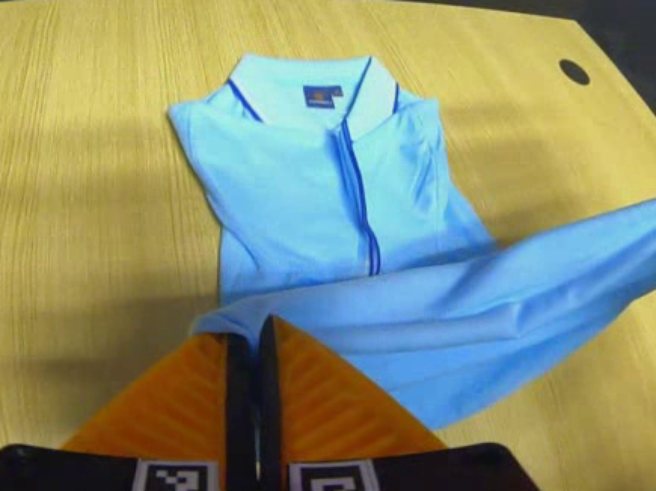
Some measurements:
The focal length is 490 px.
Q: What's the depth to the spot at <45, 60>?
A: 41.3cm
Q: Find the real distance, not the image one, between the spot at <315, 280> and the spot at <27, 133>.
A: 30.0cm
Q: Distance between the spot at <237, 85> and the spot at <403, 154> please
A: 18.2cm
